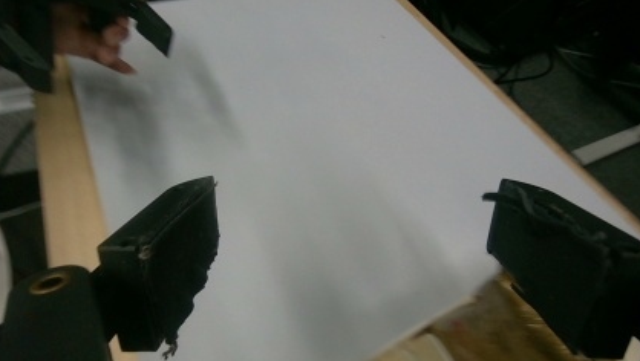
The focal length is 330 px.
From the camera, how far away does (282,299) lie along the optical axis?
0.940 feet

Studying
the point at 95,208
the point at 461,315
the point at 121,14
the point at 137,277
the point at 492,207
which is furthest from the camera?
the point at 492,207

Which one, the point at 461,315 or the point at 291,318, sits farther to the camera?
the point at 291,318

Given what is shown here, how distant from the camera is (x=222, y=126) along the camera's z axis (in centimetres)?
38.0

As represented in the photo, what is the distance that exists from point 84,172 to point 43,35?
0.493 feet

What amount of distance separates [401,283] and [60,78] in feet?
1.52

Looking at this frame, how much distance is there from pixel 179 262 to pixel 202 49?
0.44m

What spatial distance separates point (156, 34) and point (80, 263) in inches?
8.43

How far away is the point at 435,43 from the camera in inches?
20.11

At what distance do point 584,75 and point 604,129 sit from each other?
33.1 cm

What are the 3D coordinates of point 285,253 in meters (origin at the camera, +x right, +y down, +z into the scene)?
(-0.032, 0.067, 0.309)

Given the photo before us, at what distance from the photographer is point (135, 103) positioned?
1.261ft

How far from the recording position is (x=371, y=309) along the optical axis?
29.0 cm

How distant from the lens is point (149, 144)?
356mm

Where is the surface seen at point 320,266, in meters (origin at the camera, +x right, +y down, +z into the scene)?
(0.001, 0.079, 0.306)

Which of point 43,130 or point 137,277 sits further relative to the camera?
point 43,130

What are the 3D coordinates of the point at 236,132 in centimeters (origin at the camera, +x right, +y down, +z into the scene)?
(-9.5, -5.5, 37.8)

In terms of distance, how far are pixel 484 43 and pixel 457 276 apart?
1513mm

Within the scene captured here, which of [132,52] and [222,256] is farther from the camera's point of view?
[132,52]

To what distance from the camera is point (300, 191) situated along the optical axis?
0.34 m

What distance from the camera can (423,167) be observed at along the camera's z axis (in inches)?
14.97

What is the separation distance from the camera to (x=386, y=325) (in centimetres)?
28.5

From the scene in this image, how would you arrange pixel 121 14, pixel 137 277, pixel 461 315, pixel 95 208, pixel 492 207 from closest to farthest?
pixel 137 277, pixel 461 315, pixel 121 14, pixel 95 208, pixel 492 207
